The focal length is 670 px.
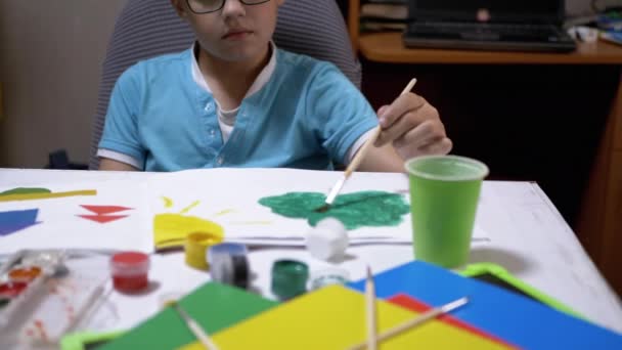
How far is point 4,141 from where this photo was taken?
205 cm

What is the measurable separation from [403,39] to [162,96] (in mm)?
685

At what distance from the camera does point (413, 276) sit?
603 millimetres

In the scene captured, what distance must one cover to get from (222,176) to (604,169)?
4.16ft

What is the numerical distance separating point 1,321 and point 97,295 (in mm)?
90

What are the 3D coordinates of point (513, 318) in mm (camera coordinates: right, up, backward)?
(160, -114, -531)

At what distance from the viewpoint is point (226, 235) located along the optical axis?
70cm

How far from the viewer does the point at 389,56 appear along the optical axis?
5.17 feet

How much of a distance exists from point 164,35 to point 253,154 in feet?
1.25

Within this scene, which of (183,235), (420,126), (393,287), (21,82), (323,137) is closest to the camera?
(393,287)

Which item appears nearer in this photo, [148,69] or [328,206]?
[328,206]

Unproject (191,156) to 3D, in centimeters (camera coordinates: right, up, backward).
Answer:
(-21, 3, -117)

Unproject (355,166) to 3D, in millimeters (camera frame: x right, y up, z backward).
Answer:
(54, 11, -822)

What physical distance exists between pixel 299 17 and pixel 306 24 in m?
0.02

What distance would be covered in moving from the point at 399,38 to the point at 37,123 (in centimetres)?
112

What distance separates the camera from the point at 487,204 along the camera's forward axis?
0.84 m

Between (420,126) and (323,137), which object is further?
(323,137)

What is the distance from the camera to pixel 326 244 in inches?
26.0

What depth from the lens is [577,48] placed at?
1.65 metres

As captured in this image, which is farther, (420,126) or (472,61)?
(472,61)

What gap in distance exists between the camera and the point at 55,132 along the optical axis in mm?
2051

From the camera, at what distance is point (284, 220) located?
0.75 metres

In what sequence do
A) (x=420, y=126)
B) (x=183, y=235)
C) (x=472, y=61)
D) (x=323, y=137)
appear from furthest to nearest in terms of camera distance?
(x=472, y=61) → (x=323, y=137) → (x=420, y=126) → (x=183, y=235)
